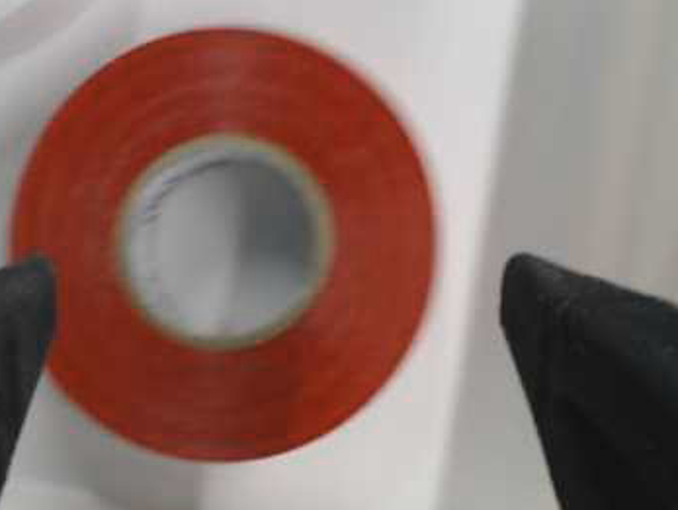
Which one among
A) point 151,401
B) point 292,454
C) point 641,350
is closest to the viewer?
point 641,350

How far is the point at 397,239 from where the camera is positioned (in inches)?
8.06

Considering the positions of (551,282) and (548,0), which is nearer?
(551,282)

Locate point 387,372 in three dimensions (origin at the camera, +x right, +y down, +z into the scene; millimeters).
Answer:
(8, 19, 203)

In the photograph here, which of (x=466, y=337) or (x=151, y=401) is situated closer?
(x=151, y=401)

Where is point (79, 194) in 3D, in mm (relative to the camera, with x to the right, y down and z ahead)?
(-43, -10, 206)

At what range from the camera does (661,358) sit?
0.119 meters

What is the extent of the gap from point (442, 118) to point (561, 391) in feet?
0.308

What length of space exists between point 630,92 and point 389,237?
0.171 ft

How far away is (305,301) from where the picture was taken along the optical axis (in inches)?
8.05

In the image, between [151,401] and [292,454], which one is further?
[292,454]

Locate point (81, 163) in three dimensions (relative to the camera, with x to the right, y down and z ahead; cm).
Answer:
(-4.3, -1.5, 20.6)

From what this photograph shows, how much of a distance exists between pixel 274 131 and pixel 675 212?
6.6 cm

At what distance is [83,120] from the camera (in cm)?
20.7

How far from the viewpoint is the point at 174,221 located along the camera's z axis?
0.744 ft

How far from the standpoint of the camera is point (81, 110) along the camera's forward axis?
20.7 cm

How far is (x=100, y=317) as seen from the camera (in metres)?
0.203

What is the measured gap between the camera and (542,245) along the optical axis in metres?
0.225

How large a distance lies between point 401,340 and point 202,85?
54mm

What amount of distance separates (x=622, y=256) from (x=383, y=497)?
0.059 meters

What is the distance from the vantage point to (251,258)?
224 millimetres

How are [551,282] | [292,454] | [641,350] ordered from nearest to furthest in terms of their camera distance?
[641,350], [551,282], [292,454]

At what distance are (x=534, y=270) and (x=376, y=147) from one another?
59mm
